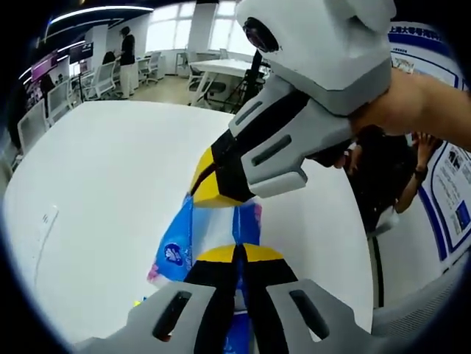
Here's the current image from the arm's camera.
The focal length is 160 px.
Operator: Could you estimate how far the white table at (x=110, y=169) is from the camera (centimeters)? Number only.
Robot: 21.3
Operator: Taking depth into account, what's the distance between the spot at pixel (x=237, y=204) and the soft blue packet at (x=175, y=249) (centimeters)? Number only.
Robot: 6.4
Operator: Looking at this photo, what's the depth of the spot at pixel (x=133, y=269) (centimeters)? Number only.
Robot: 12.5
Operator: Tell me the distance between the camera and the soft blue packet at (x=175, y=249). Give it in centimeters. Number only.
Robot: 10.8
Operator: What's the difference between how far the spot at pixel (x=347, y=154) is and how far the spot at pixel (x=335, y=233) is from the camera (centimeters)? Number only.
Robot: 52.2
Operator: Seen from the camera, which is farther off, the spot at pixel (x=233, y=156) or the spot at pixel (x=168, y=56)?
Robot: spot at pixel (x=168, y=56)
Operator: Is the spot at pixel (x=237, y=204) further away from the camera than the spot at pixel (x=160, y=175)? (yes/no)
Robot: no
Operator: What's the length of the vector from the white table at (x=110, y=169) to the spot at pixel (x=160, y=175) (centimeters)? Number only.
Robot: 11.0
